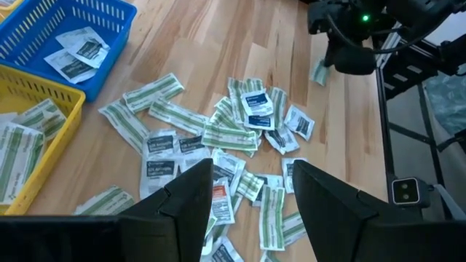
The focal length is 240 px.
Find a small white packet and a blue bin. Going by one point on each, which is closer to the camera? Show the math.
Small white packet: pixel (280, 137), depth: about 39.3 cm
Blue bin: pixel (44, 18), depth: about 31.2 cm
Compare the depths: 31.2 < 39.3
Answer: blue bin
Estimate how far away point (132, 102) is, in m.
0.332
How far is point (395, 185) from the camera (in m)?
0.420
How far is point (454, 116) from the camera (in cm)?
185.6
